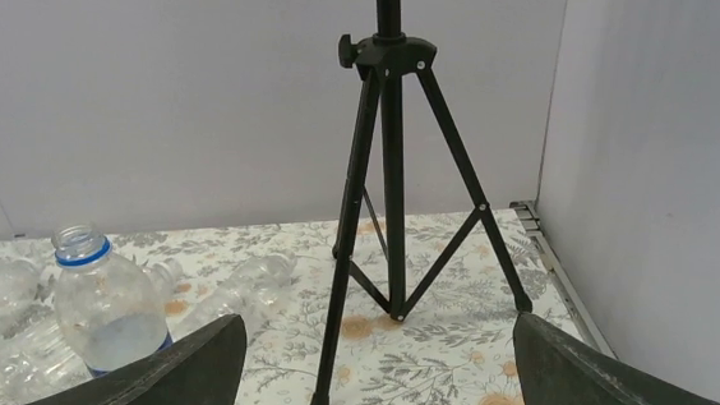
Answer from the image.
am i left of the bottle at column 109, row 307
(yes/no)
no

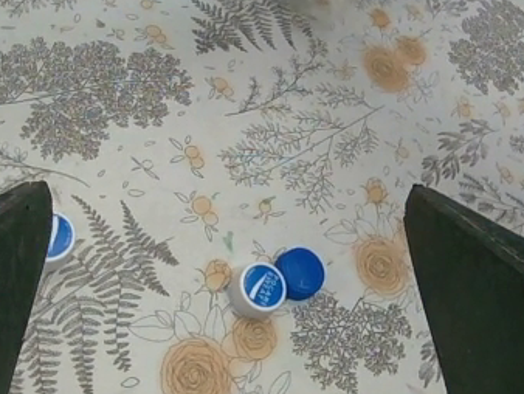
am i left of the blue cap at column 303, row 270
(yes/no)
yes

